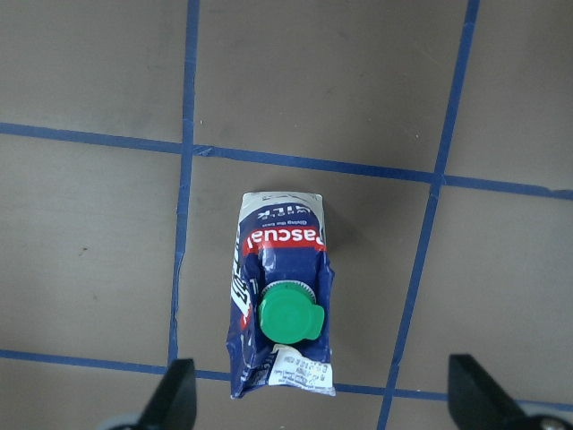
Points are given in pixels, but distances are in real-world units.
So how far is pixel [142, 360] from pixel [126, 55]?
Around 30.4 cm.

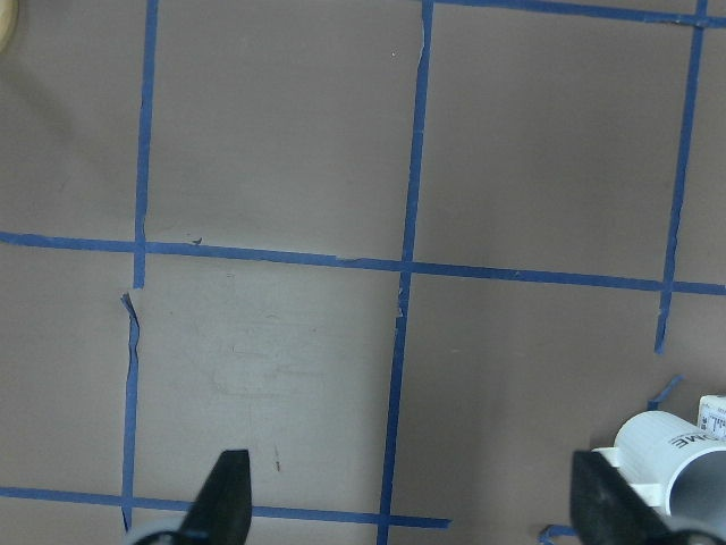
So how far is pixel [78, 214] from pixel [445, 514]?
Around 43.3 cm.

